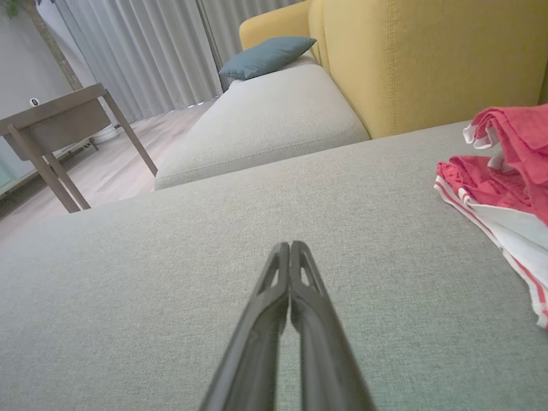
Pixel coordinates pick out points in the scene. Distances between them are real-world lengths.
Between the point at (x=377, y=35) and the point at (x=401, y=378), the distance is 56.3 centimetres.
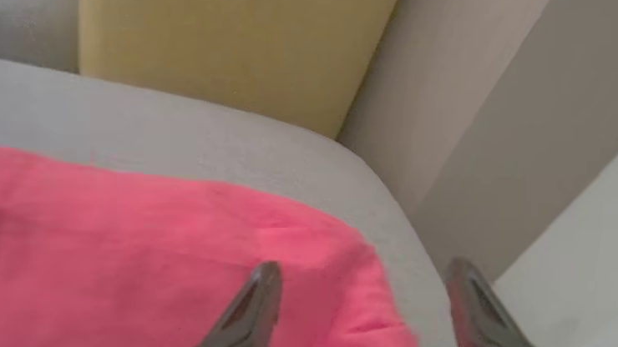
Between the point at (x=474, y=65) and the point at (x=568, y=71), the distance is 8.2 centimetres.
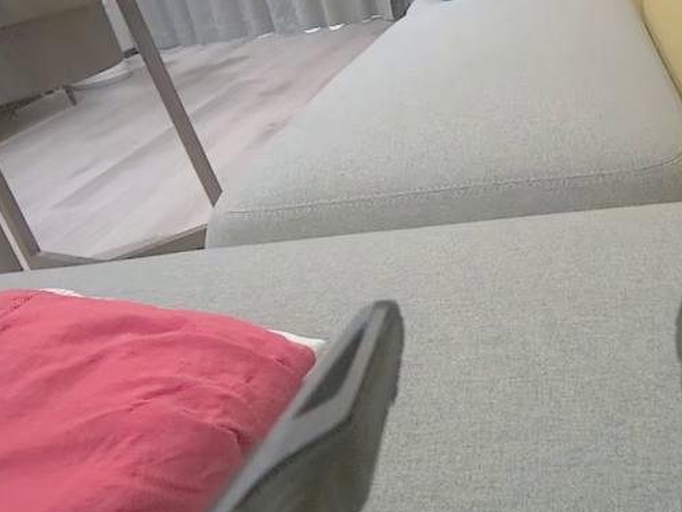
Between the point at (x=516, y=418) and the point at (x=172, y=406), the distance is 14.4 centimetres.
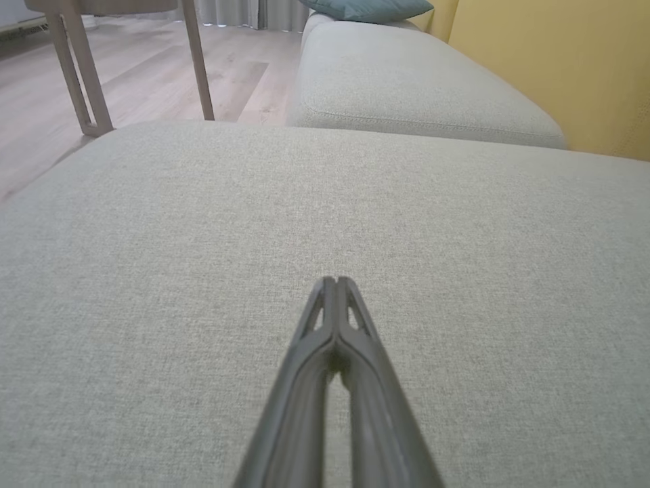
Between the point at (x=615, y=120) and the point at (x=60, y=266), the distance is 84.2 centimetres.
